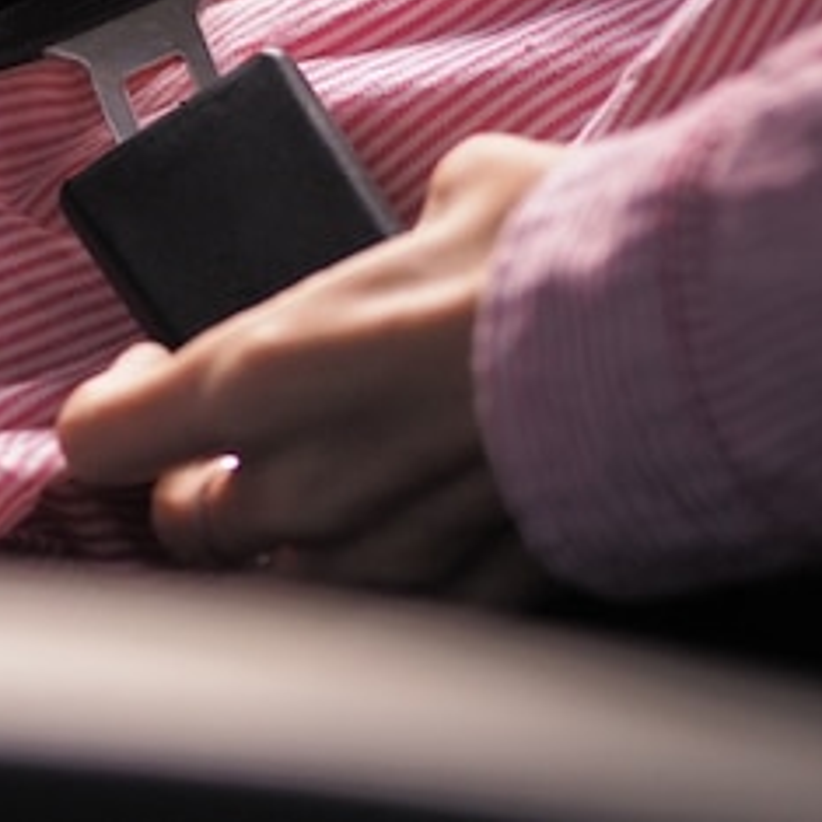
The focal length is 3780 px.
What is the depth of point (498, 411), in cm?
79.8
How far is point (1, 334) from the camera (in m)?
0.925
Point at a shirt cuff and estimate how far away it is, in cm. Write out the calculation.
Pixel: (613, 376)
Opposite edges: (592, 145), (631, 596)
Apparent size = sqrt((631 - 592)**2 + (596 - 145)**2) = 453 px
True size ~ 9.5 cm
Depth = focal length * true size / apparent size = 3780 * 9.5 / 453 = 79.3 cm
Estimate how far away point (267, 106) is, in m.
0.895
